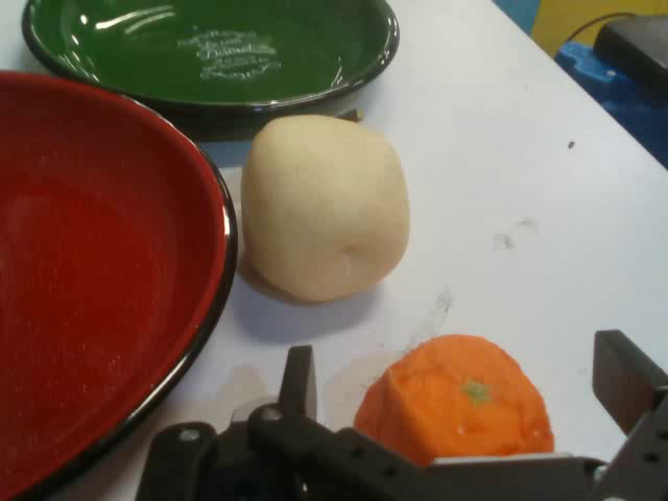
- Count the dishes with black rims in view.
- Two dishes
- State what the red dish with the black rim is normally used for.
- Holding or serving food
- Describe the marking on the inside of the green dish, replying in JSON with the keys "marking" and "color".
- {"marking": "printed lettering with decoration", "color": "white"}
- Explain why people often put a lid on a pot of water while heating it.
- A lid traps heat, so the water boils sooner and uses less energy.
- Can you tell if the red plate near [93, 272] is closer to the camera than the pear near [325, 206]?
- no
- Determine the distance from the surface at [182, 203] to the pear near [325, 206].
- 7.9 cm
